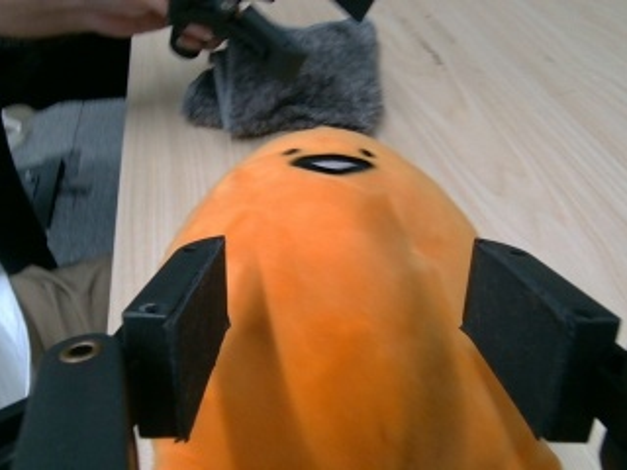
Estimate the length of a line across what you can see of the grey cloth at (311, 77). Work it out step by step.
True size ≈ 14.2 cm
Opposite edges: (195, 81), (378, 75)
Apparent size = √((378 − 195)² + (81 − 75)²) = 183 px
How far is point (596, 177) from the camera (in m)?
0.26
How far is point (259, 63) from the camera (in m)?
0.30
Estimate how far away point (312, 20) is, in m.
0.42
